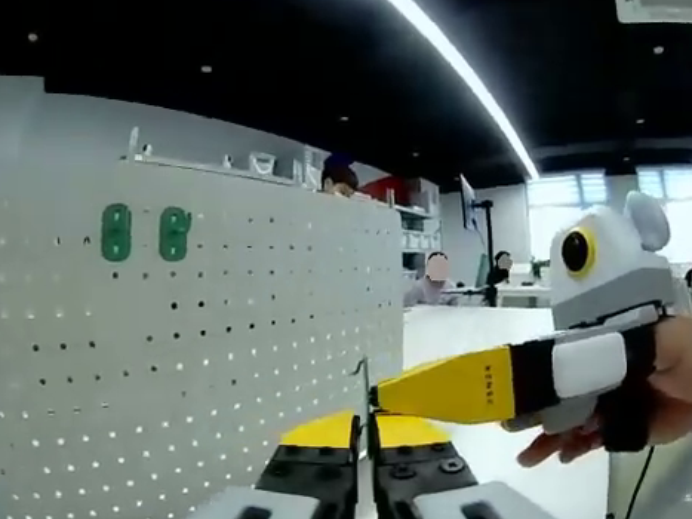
| camera distance the spot at pixel column 386, row 51 minus the spot at pixel column 172, row 338 (m) | 1.96 |
| dist the spot at pixel column 172, row 338 to the spot at pixel column 554, row 101 (m) | 4.01 |
| the spot at pixel column 380, row 189 range from camera (m) | 4.56 |
| direct distance the spot at pixel column 386, row 51–the spot at pixel column 468, row 203 (m) | 1.46 |
